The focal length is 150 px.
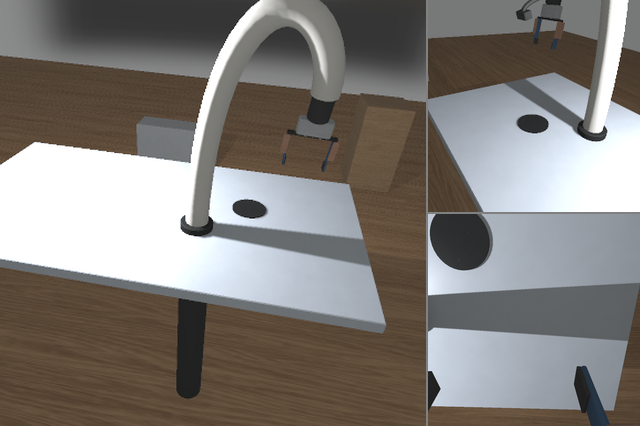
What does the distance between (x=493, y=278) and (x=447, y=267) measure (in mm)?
84

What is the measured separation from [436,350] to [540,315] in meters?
0.240

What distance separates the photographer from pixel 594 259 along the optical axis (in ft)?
0.884

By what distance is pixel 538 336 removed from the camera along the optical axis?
1.055 ft

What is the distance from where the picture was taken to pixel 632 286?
0.282 meters

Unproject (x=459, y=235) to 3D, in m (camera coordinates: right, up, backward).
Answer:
(-0.127, 0.144, -0.262)

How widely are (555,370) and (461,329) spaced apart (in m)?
0.220

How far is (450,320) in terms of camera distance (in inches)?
12.51

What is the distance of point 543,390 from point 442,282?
31.6cm

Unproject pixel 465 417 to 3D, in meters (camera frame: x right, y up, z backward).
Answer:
(-0.612, -0.866, -1.402)

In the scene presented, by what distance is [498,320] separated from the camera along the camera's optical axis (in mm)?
314

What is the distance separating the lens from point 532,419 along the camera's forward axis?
1.382 m

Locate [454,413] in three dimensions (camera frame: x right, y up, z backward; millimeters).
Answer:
(-697, -821, -1390)

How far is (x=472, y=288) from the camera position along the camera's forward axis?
0.967 feet

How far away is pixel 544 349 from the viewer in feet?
1.088

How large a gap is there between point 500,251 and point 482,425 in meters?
1.635

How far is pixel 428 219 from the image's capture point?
25.9cm
